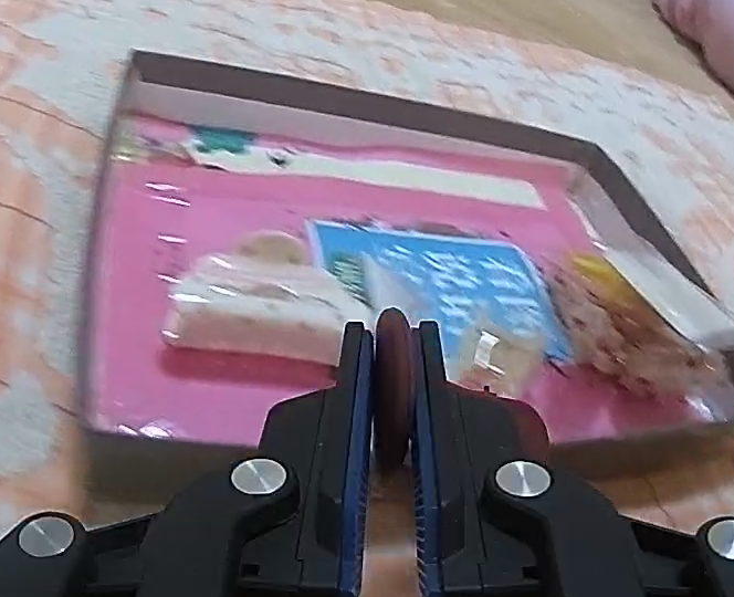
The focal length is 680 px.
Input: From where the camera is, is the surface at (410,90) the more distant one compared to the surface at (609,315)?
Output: yes
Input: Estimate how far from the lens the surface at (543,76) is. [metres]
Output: 0.592 metres
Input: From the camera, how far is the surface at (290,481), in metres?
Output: 0.083 metres
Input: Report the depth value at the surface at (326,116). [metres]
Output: 0.368 metres
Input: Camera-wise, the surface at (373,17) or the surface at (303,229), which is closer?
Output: the surface at (303,229)
